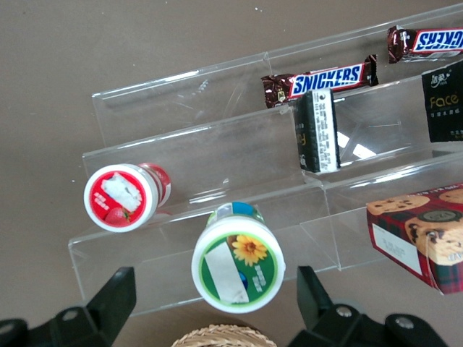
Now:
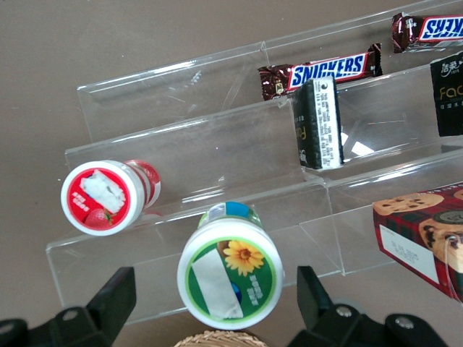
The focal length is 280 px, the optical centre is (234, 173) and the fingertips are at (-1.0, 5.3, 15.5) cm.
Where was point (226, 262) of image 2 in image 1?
[234, 253]
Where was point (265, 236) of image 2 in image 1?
[268, 232]
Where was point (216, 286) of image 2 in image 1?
[226, 275]
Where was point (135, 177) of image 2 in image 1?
[150, 179]
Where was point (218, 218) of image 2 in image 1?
[226, 216]
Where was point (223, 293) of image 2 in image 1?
[232, 281]
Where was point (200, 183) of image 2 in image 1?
[207, 185]
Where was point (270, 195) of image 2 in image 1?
[273, 196]
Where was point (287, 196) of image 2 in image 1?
[288, 197]
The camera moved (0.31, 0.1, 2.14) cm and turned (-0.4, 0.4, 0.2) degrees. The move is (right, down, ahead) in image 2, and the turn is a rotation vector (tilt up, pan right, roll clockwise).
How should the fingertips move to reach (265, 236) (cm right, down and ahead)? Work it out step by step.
Same point in image 1: (268, 232)
Lens distortion: small
Corrected for the turn = (268, 232) rotated by (0.4, -0.4, -0.2) degrees = (266, 230)
Shift in y = 230 - 236 = -6 px, too small to triangulate
Depth ≈ 14.2 cm
Right of the camera = (x - centre x) * depth / focal length = (265 - 234) * 14.2 / 280 = 1.6 cm
Down from the camera = (y - centre y) * depth / focal length = (236 - 173) * 14.2 / 280 = 3.2 cm
Offset = (right, down, depth) - fingertips = (1.6, 3.2, 14.2) - (-1.0, 5.3, 15.5) = (2.6, -2.1, -1.3) cm
Between the fingers? no
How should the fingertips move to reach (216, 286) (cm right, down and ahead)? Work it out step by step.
Same point in image 1: (226, 275)
Lens distortion: small
Corrected for the turn = (226, 275) rotated by (0.4, -0.4, -0.2) degrees = (224, 273)
Shift in y = 273 - 286 = -13 px
Pixels from centre = 273 - 173 = 100 px
Depth = (focal length * move down - pixels from centre * move ahead) / shift = (280 * 0.1 - 100 * 2.14) / (-13) = (28 - 214) / (-13) = -186 / (-13) = 14.3 cm
Right of the camera = (x - centre x) * depth / focal length = (216 - 234) * 14.3 / 280 = -0.9 cm
Down from the camera = (y - centre y) * depth / focal length = (286 - 173) * 14.3 / 280 = 5.8 cm
Offset = (right, down, depth) - fingertips = (-0.9, 5.8, 14.3) - (-1.0, 5.3, 15.5) = (0.1, 0.5, -1.2) cm
Between the fingers? yes
